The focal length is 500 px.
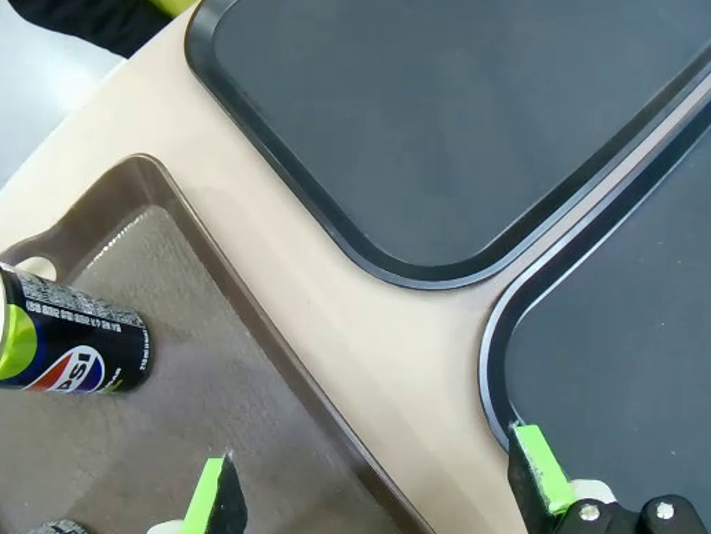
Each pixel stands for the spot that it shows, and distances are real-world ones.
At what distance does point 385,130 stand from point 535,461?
19.9 cm

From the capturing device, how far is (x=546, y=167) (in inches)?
9.71

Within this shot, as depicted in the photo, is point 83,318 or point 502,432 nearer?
point 83,318

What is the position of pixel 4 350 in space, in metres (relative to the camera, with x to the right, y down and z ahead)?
(-0.129, 0.027, 0.148)

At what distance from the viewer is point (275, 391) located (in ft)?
0.803

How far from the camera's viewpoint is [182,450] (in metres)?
0.246

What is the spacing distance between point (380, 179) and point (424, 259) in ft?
0.159

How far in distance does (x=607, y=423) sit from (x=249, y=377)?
0.185 metres

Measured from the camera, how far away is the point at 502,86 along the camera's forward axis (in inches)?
10.19

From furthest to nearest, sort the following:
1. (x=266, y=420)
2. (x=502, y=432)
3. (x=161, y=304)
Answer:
(x=161, y=304) > (x=266, y=420) > (x=502, y=432)

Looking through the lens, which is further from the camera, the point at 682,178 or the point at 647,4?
the point at 647,4

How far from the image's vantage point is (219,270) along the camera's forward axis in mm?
260

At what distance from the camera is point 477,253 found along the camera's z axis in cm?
24.4

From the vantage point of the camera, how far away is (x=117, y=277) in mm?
271

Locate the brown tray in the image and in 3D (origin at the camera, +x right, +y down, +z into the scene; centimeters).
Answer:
(194, 354), at (-8.7, 4.6, 25.5)

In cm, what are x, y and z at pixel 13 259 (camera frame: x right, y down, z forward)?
(-21.5, -0.9, 26.2)

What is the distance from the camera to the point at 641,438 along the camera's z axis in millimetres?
214

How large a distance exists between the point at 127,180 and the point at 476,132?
0.200 metres
